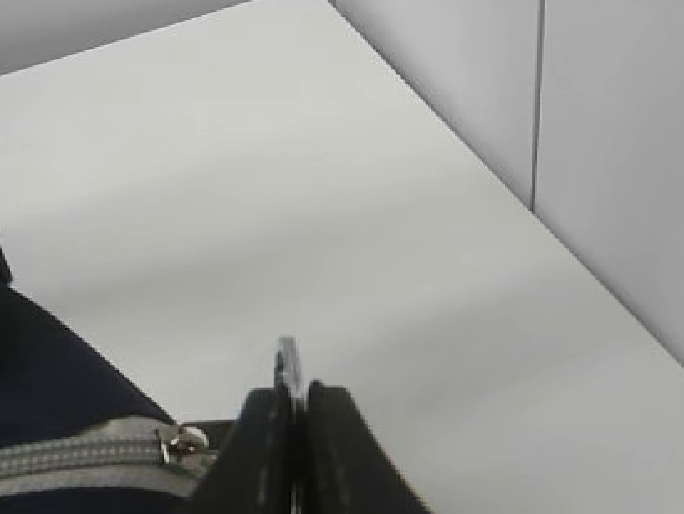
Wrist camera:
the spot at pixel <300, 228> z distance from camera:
54.6 centimetres
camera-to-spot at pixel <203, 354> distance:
46.7 centimetres
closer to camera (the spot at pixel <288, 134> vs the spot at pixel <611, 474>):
The spot at pixel <611, 474>
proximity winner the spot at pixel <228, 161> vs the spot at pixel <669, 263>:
The spot at pixel <669, 263>
